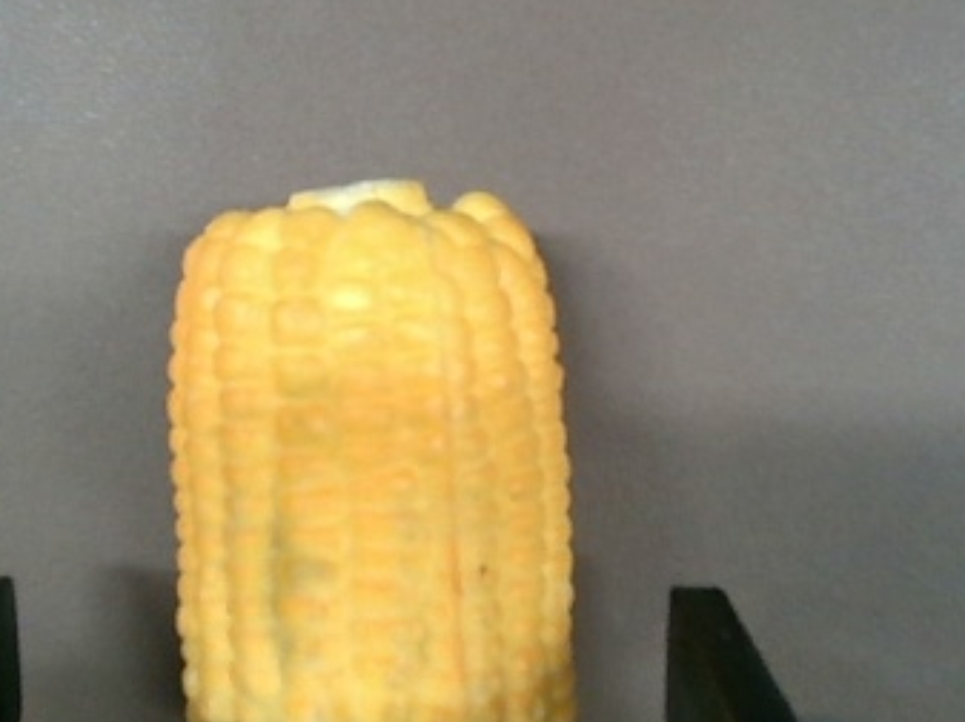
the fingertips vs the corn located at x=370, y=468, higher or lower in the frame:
Lower.
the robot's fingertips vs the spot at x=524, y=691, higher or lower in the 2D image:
Higher.
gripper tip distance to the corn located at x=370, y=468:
4.7 cm.
